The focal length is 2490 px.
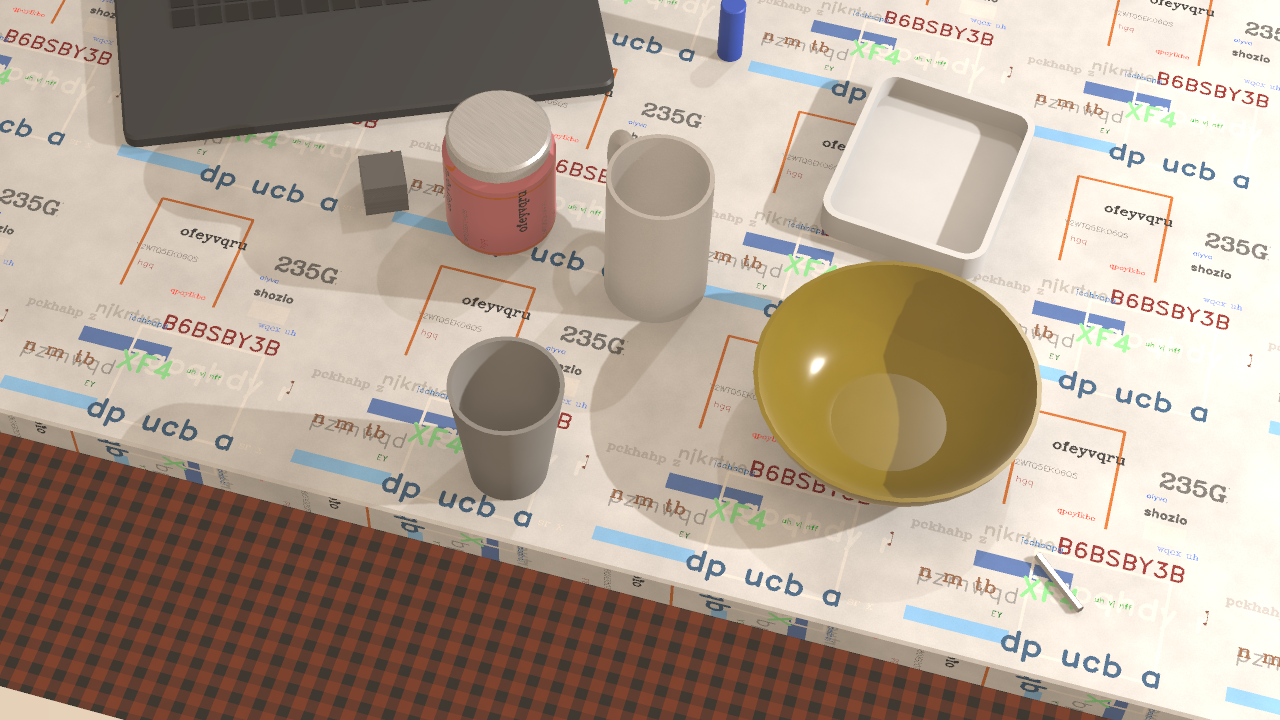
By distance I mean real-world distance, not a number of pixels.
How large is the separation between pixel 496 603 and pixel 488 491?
73.8cm

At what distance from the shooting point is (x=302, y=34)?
1765mm

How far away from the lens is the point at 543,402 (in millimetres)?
1552

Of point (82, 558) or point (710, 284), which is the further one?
point (82, 558)

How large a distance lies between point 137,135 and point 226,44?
0.099 metres

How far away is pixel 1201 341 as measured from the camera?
1652 mm

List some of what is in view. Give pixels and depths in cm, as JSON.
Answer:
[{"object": "bowl", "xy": [897, 383], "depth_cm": 162.2}, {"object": "jar", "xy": [499, 173], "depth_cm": 160.0}]

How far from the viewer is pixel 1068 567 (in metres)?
1.554

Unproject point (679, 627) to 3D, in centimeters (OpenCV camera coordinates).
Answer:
(3.6, 24.5, 227.9)

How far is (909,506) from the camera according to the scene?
1.531 m

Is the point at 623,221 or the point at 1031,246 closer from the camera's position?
the point at 623,221

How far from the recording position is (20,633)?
7.412ft

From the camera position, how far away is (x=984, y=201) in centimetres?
170.9

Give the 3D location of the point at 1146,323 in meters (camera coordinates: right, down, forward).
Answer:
(0.338, -0.024, 1.659)

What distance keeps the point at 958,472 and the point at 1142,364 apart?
6.32 inches

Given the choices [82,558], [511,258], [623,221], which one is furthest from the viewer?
[82,558]

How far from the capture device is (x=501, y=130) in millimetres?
1616

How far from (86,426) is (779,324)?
1.472ft
